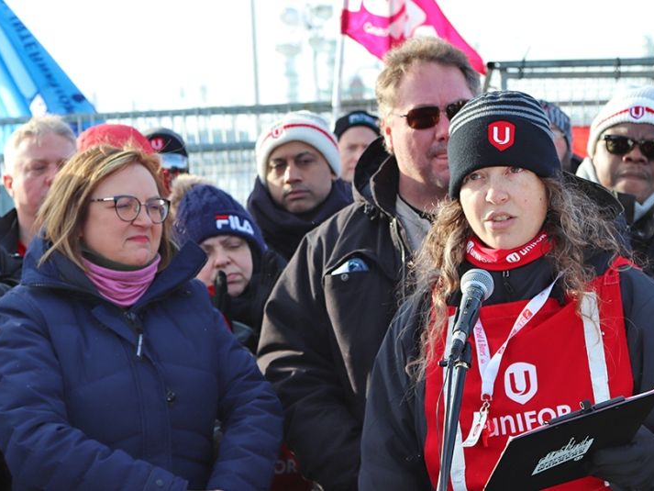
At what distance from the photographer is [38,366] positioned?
3.58m

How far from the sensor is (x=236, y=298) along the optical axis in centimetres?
518

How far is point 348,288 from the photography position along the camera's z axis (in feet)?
13.2

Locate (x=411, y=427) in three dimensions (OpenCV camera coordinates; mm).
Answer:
(276, 595, 3383)

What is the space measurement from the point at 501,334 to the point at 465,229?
412 millimetres

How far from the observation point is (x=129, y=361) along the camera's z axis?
3.75 meters

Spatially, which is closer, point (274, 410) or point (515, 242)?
point (515, 242)

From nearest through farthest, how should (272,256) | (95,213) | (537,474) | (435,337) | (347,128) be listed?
(537,474) < (435,337) < (95,213) < (272,256) < (347,128)

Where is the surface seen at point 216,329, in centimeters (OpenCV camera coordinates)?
(-44, 33, 408)

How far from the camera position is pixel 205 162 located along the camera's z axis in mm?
9649

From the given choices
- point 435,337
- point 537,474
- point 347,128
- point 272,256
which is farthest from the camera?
point 347,128

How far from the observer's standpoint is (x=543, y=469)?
2795mm

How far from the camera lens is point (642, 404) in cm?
271

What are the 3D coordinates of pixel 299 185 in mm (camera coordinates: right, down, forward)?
(-167, -362, 6248)

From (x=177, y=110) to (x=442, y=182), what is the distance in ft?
19.5

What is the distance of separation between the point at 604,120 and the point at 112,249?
2571mm

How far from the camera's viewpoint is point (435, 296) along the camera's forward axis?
341 centimetres

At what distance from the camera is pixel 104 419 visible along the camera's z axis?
3654mm

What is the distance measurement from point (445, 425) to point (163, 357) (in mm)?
1554

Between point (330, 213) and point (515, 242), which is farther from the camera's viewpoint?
point (330, 213)

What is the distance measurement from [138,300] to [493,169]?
4.79ft

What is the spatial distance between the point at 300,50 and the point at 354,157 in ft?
48.7
